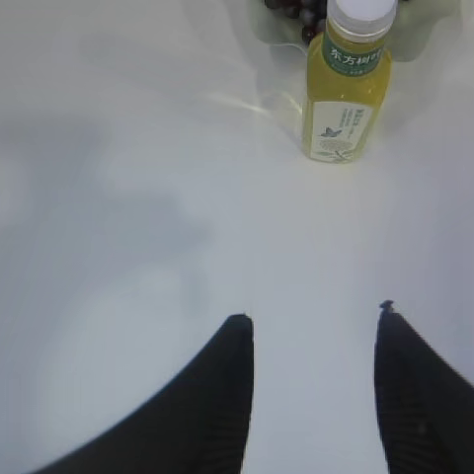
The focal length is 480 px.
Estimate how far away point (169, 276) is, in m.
0.440
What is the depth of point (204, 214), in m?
0.455
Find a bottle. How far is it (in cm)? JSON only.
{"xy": [350, 61], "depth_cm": 31.6}
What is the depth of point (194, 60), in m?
0.493
